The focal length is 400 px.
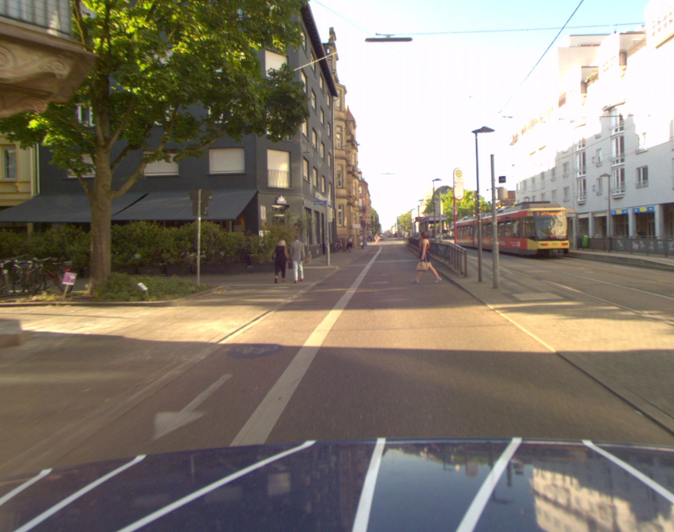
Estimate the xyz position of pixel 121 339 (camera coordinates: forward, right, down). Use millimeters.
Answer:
(7217, -3512, 1189)

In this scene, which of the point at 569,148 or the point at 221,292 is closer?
the point at 221,292

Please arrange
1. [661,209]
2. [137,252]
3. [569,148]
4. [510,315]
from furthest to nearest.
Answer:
[569,148] → [661,209] → [137,252] → [510,315]

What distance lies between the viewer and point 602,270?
15.7m

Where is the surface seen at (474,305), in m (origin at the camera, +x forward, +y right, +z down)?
(8.83, 3.15, 0.89)

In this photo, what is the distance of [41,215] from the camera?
2080 centimetres

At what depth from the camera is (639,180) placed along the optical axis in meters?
29.4

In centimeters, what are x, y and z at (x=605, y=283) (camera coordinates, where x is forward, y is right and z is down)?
(1180, 852, 57)

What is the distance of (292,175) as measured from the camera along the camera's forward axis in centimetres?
2317

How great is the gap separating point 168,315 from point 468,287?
7.80 m

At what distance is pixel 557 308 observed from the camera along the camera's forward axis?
774 centimetres

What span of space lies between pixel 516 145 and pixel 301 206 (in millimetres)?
47946

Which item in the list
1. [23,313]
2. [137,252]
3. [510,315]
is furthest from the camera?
[137,252]

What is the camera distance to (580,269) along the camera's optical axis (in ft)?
53.2

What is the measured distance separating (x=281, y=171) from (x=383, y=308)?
15802 mm

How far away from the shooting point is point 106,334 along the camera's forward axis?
7.66 meters

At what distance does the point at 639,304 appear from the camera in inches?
332

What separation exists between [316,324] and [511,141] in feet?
202

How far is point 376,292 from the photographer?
39.4 ft

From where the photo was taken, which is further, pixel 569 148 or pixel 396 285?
pixel 569 148

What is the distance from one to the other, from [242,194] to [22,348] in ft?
52.1

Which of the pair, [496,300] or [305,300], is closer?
[496,300]

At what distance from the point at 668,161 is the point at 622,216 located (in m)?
11.9
